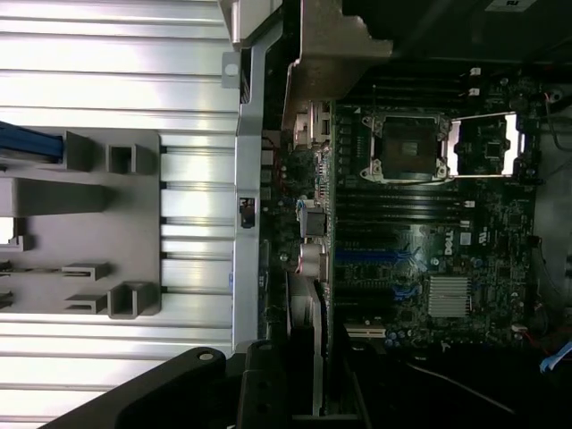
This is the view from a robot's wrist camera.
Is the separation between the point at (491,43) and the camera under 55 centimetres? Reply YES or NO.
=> YES
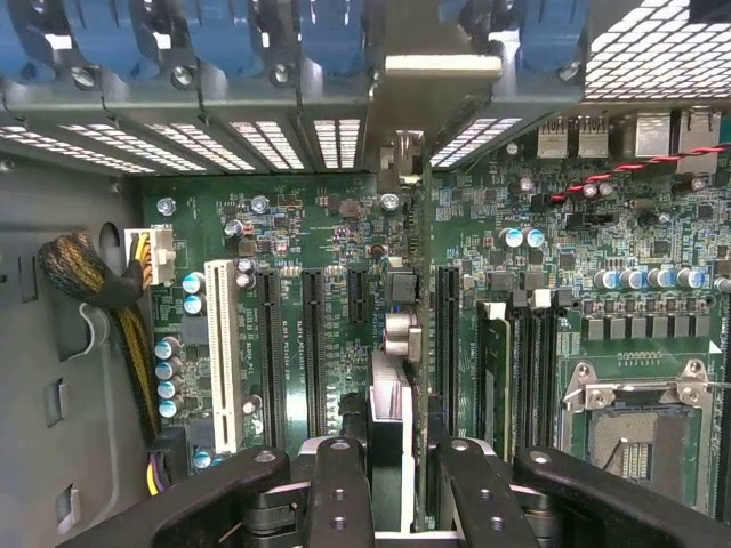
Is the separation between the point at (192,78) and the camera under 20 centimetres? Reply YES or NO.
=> YES
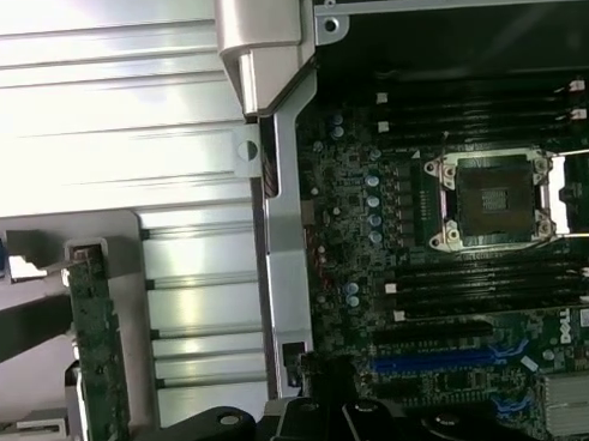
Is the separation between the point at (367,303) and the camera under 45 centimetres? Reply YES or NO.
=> YES
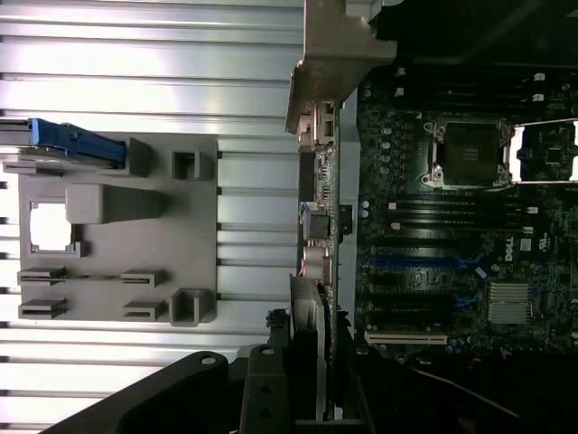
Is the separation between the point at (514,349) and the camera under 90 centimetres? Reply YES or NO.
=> YES
